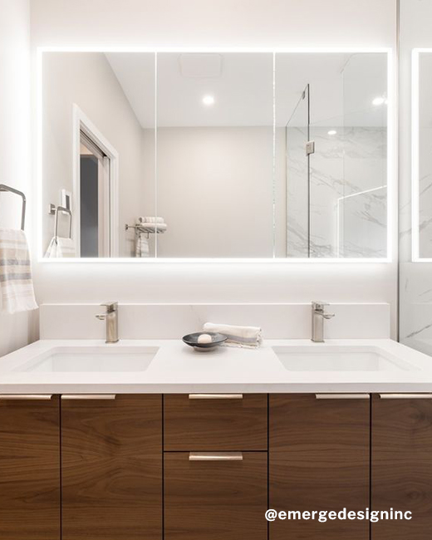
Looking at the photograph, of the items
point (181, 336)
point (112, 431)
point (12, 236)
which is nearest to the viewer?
point (112, 431)

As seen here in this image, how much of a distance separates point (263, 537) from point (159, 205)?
133 centimetres

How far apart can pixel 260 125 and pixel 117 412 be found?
1360 millimetres

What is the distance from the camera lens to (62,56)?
1594 millimetres

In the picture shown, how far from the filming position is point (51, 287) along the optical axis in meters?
1.62

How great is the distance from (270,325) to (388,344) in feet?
1.70

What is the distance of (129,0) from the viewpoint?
1582 millimetres

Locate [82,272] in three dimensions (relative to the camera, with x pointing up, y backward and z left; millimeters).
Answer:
(-10, -1616, 634)

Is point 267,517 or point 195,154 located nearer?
point 267,517

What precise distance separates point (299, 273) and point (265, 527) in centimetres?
100

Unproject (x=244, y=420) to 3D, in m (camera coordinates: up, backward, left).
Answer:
(-0.46, -1.05, -0.09)

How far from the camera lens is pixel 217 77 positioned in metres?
1.59

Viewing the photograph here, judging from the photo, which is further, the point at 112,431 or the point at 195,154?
the point at 195,154

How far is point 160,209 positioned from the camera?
1623 millimetres

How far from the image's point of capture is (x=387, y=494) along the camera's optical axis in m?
1.05

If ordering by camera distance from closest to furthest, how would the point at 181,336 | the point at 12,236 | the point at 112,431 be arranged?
the point at 112,431 < the point at 12,236 < the point at 181,336

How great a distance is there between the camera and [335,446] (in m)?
1.05

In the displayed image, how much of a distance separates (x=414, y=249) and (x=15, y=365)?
1.67 meters

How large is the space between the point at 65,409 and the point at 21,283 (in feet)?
1.80

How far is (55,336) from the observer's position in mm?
1575

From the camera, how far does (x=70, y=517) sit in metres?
1.05

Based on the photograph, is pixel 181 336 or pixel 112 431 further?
pixel 181 336

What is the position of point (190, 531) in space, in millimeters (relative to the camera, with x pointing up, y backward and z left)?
(-804, -1047, 78)
